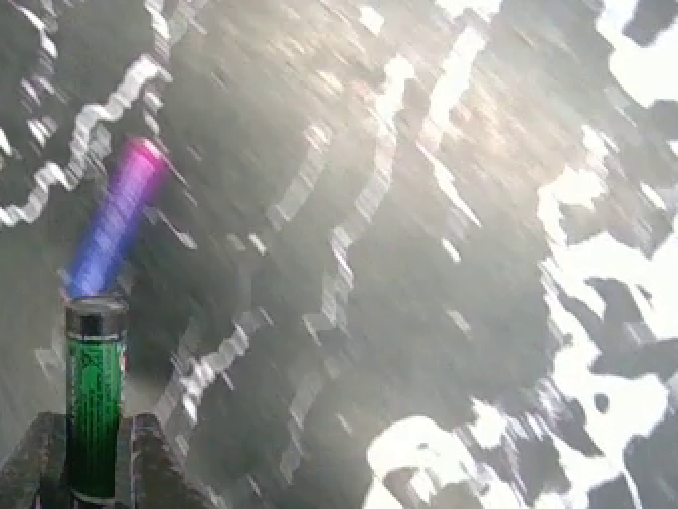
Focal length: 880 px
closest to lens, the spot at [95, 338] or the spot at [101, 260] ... The spot at [95, 338]
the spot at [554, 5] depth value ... 22.4 centimetres
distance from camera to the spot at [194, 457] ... 22.9 centimetres
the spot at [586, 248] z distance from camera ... 23.4 centimetres
